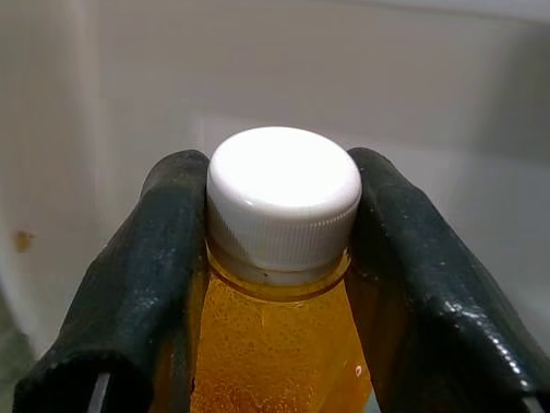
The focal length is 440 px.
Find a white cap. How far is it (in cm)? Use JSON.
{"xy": [284, 186], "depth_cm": 7.3}
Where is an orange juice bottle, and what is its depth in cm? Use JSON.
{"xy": [278, 350], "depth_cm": 8.5}
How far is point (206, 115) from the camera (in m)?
0.249
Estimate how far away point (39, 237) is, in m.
0.246
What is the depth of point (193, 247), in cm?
6.5
